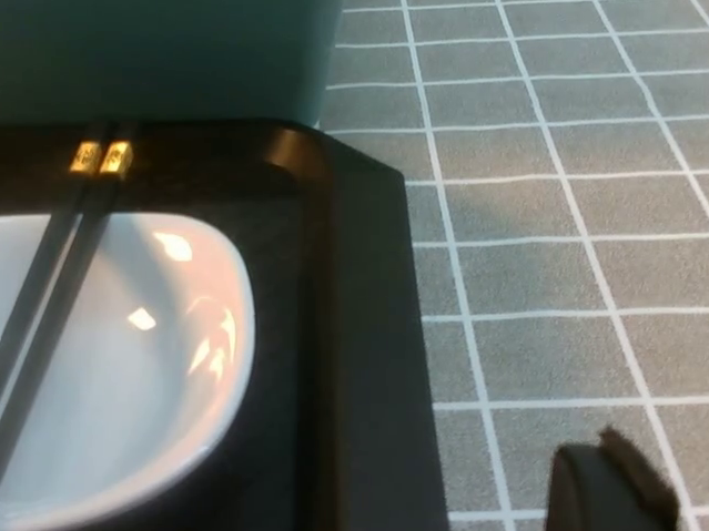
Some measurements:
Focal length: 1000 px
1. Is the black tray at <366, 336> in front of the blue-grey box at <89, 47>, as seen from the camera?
Yep
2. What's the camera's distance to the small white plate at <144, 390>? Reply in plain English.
The camera sees the small white plate at <144, 390> at a depth of 309 millimetres.
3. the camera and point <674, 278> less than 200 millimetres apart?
Nope
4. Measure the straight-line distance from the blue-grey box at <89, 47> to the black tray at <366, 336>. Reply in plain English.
Straight-line distance, the blue-grey box at <89, 47> to the black tray at <366, 336>: 174 millimetres.
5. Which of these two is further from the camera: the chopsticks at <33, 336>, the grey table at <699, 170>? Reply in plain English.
Looking at the chopsticks at <33, 336> and the grey table at <699, 170>, the one further back is the grey table.
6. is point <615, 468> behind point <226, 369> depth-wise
Nope
